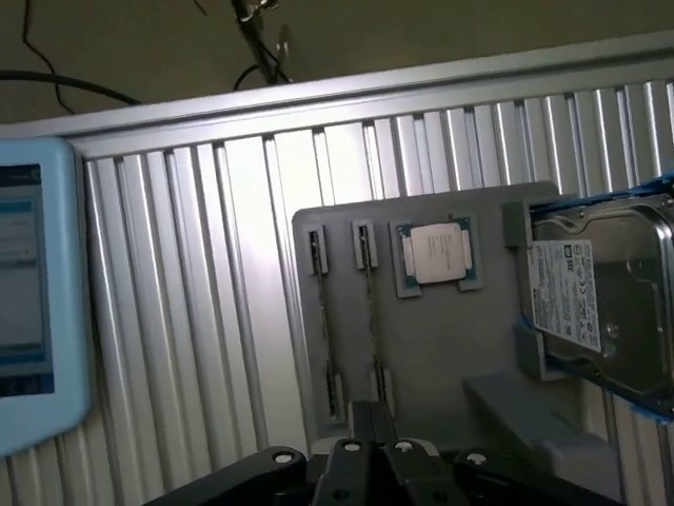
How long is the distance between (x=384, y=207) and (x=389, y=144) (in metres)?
0.05

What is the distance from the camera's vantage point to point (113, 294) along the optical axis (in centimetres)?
32.9

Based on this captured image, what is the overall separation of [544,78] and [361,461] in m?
0.34

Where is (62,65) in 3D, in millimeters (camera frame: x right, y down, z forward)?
(-826, -580, 1238)

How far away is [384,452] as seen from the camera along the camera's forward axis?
111 mm

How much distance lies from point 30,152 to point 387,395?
0.31 m

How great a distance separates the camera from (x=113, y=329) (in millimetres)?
329

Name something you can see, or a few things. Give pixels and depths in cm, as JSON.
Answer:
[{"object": "pale blue casing", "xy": [70, 295], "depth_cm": 29.3}]

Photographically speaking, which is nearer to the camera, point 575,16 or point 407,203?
point 407,203

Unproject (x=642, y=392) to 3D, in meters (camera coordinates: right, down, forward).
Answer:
(0.145, 0.064, 0.194)

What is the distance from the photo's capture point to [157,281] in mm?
329

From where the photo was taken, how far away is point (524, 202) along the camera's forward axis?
0.28 metres

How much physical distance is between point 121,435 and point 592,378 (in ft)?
1.12

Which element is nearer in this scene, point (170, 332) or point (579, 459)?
point (579, 459)

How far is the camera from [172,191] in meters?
0.33

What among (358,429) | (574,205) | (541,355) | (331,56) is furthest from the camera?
(331,56)

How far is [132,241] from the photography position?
332 mm

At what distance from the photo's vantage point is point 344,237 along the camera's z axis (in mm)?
320
